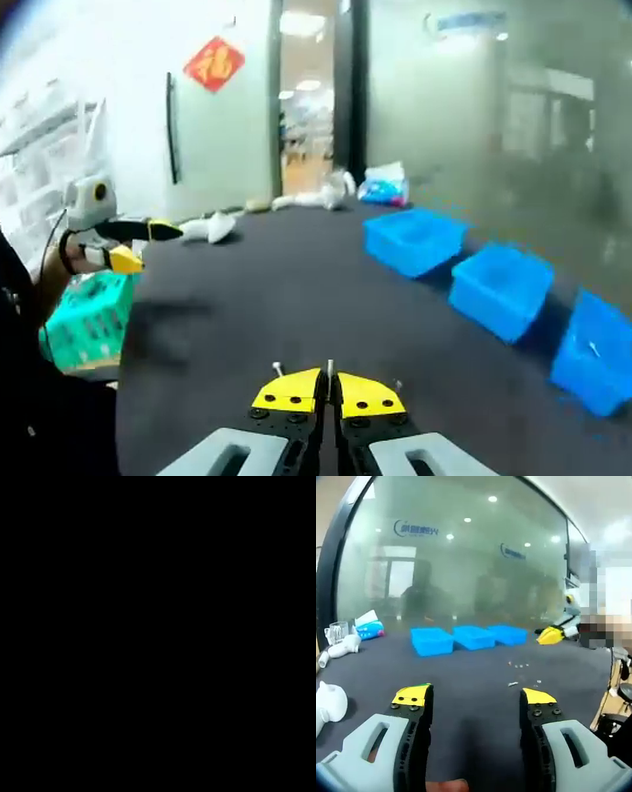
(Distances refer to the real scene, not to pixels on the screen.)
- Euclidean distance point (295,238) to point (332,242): 2.8 in
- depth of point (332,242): 18.1 in
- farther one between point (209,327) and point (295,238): point (295,238)
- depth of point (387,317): 10.8 in
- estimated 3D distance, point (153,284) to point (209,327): 6.4 in
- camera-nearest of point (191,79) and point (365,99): point (365,99)
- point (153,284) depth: 13.5 in
